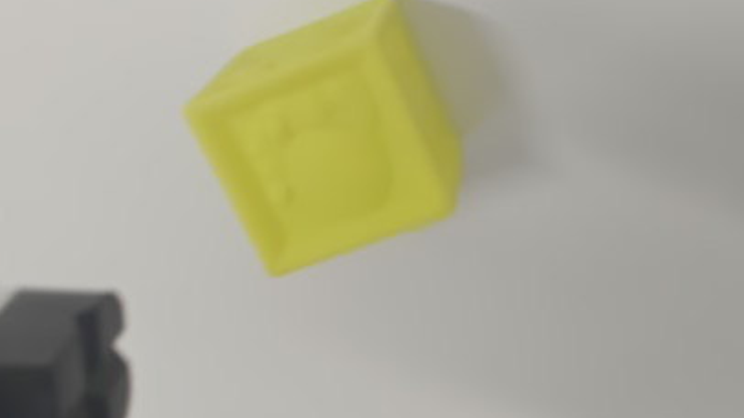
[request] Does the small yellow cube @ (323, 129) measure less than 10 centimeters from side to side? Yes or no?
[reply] yes
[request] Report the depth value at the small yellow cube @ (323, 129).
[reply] About 0.240 meters.
